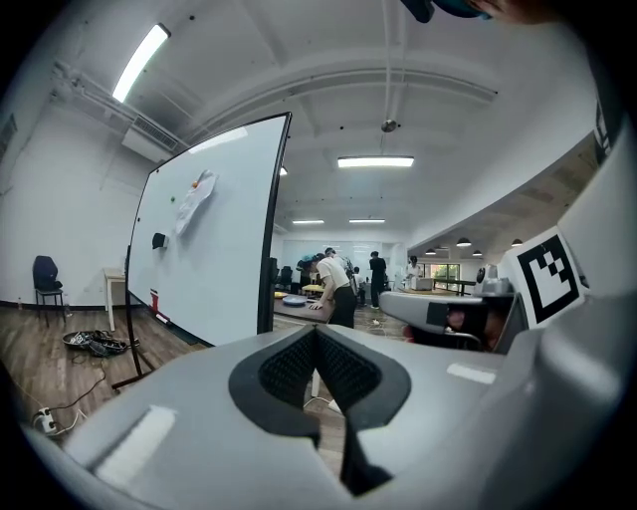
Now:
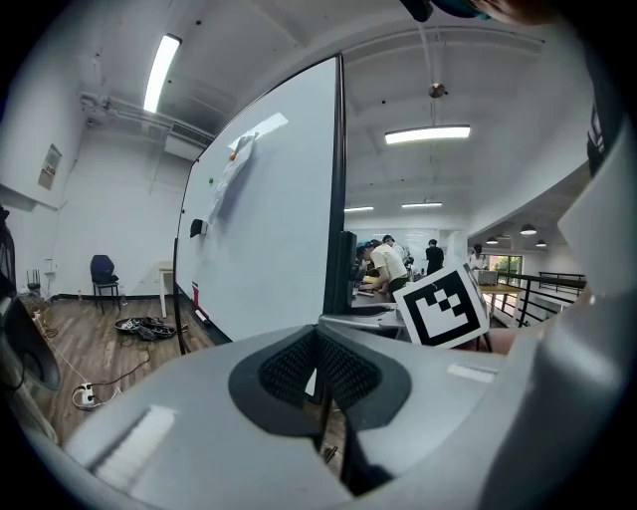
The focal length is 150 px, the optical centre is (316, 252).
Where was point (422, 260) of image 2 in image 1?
[367, 269]
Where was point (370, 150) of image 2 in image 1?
[324, 169]
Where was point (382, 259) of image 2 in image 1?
[327, 270]
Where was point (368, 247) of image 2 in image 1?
[314, 260]
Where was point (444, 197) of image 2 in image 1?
[387, 215]
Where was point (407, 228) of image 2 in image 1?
[353, 241]
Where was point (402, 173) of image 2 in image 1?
[351, 192]
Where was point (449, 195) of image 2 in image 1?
[392, 213]
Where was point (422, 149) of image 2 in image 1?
[370, 173]
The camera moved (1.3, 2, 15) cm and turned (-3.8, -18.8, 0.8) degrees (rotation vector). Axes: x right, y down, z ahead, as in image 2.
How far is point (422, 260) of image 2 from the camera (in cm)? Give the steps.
In image 1: (367, 269)
Lens distortion: too large to triangulate
Depth by eye ≈ 436.4 cm
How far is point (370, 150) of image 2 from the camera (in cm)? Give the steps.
In image 1: (324, 169)
Lens distortion: too large to triangulate
Depth by eye ≈ 311.4 cm
